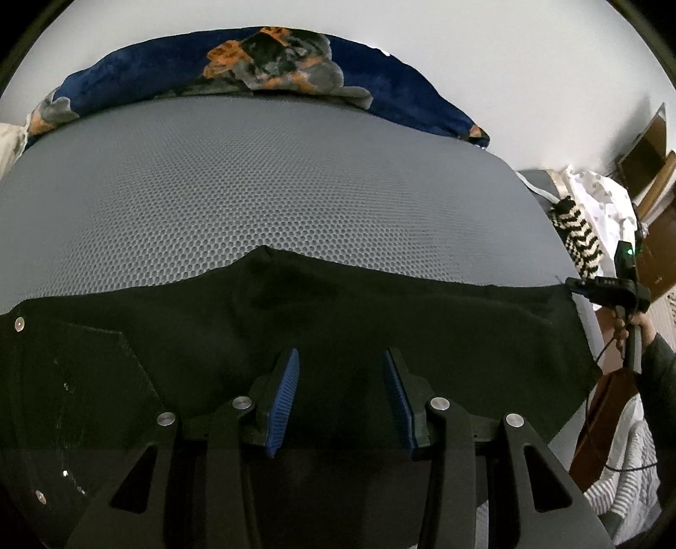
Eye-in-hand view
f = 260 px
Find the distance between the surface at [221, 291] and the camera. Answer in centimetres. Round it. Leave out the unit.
15
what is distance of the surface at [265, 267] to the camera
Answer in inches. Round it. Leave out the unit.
6
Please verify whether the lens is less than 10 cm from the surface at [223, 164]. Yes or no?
No.
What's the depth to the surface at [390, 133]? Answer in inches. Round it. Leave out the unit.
15
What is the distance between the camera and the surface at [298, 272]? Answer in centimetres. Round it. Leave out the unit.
17
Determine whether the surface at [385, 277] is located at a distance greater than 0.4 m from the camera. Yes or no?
No.
